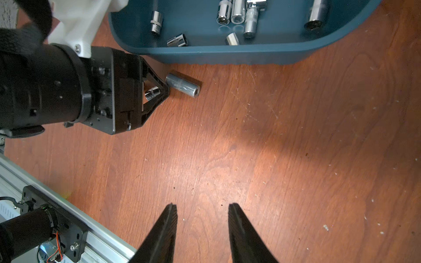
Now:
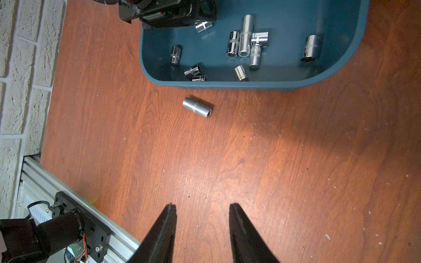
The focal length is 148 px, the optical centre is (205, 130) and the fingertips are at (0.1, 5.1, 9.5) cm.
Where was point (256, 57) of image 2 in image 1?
[252, 23]
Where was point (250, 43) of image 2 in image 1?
[246, 5]
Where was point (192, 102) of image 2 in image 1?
[177, 79]
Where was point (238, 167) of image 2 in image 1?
[229, 154]
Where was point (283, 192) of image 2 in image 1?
[279, 180]
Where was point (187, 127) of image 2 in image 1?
[172, 109]
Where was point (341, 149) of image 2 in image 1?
[346, 131]
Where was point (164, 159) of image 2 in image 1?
[145, 146]
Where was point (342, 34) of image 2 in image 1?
out of view
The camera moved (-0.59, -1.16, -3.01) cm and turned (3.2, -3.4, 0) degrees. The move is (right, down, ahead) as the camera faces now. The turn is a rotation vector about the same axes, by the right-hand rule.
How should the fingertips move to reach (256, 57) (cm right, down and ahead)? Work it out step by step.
Match in image 1: (252, 23)
Lens distortion: small
Without the rotation = (252, 23) rotated by (-3.2, 3.4, 0) degrees = (260, 33)
Parallax in y = 33 - 57 = -24 px
Pixels from centre = 33 - 130 = -97 px
Depth = (focal length * move down - pixels from centre * move ahead) / parallax = (148 * (-1.16) - (-97) * (-3.01)) / (-24) = (-171.68 - 291.97) / (-24) = -463.65 / (-24) = 19.3 cm
Right of the camera: about 6.7 cm
Down from the camera: about -8.8 cm
From the fingertips = (right, down, depth) - fingertips = (6.7, -8.8, 19.3) - (0.1, 5.1, 9.5) = (6.6, -13.9, 9.8) cm
If I closed now, would that point be between the fingertips? no
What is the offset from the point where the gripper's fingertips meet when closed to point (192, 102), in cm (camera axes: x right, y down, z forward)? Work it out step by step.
Match in image 1: (177, 79)
Lens distortion: small
Without the rotation = (177, 79) rotated by (-3.2, 3.4, 0) degrees = (186, 89)
Parallax in y = 89 - 102 = -13 px
Pixels from centre = 89 - 130 = -41 px
Depth = (focal length * move down - pixels from centre * move ahead) / parallax = (148 * (-1.16) - (-41) * (-3.01)) / (-13) = (-171.68 - 123.41) / (-13) = -295.09 / (-13) = 22.7 cm
Right of the camera: about -1.9 cm
Down from the camera: about -3.9 cm
From the fingertips = (right, down, depth) - fingertips = (-1.9, -3.9, 22.7) - (0.1, 5.1, 9.5) = (-2.0, -9.0, 13.2) cm
If I closed now, would that point be between the fingertips? no
